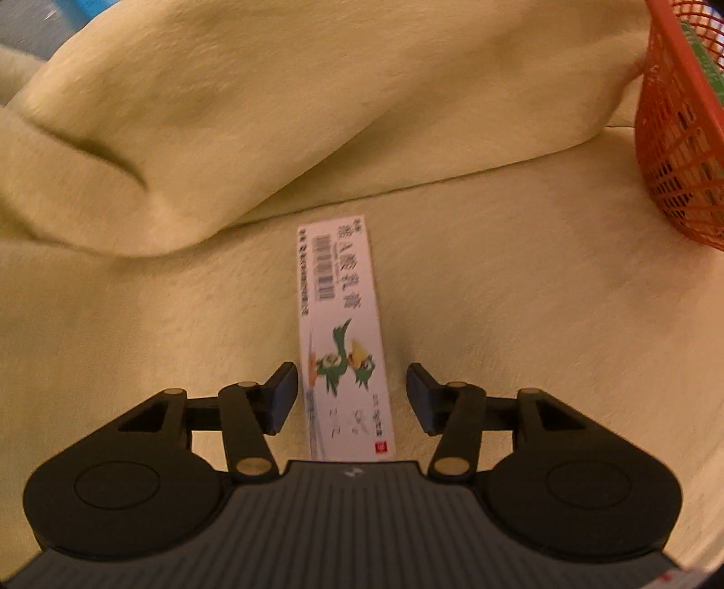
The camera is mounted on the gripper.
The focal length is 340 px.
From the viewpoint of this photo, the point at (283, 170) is 16 cm away.
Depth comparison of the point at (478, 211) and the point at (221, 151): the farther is the point at (478, 211).
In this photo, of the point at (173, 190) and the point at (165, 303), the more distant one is the point at (165, 303).
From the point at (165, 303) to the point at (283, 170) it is 11 cm.
